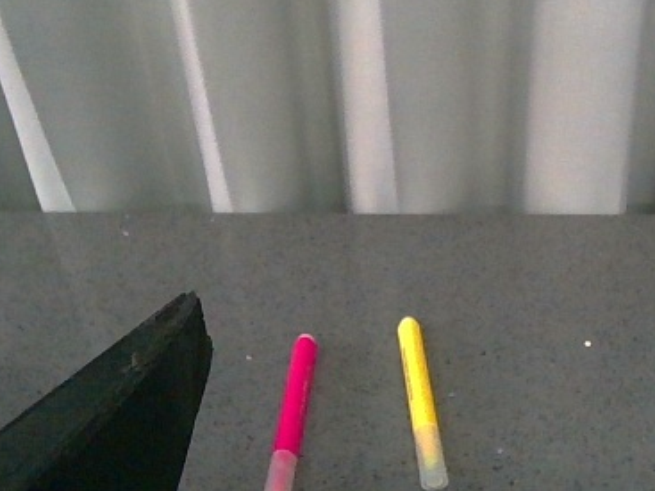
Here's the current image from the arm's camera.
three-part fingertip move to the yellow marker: 14 millimetres left; 285 millimetres down; 227 millimetres forward
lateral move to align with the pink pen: 93 millimetres left
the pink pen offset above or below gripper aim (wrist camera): 286 millimetres down
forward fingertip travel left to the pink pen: 215 millimetres
